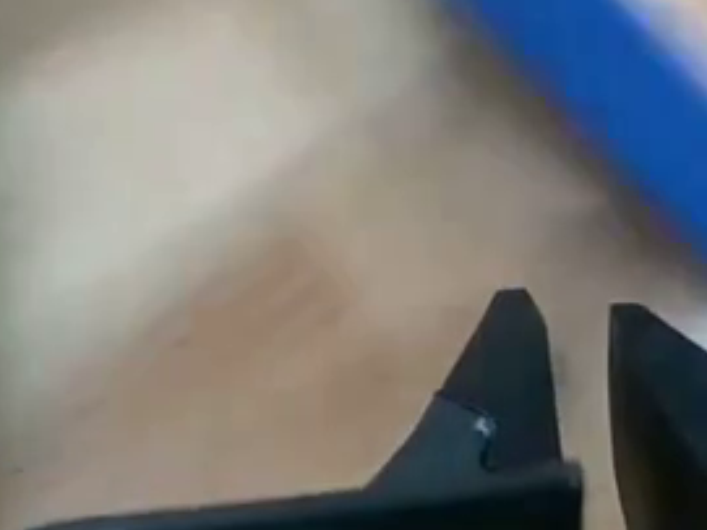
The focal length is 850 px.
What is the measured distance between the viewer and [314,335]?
0.400 feet

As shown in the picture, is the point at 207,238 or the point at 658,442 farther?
the point at 207,238

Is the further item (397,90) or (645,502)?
(397,90)

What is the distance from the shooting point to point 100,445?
12.7 cm

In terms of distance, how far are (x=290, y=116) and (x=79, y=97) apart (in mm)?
28

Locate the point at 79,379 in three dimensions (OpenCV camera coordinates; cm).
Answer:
(-3.6, 1.5, 12.7)

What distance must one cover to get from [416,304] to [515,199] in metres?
0.02

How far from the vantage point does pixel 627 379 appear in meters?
0.09

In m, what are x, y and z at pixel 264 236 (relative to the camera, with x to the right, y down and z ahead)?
(-0.011, -0.004, 0.122)

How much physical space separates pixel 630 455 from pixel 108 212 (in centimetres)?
7.7

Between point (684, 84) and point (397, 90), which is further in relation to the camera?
point (397, 90)

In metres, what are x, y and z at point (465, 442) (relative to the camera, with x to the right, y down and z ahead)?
(0.009, 0.014, 0.069)

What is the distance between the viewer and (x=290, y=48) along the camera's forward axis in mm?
119

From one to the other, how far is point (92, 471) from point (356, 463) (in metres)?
0.04

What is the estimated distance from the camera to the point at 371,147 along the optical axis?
4.67 inches

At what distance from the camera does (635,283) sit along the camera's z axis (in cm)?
11.5

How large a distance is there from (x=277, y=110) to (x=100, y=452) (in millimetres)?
52

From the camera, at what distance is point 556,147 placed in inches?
4.52

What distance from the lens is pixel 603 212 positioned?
115mm

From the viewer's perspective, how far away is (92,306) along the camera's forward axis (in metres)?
0.13
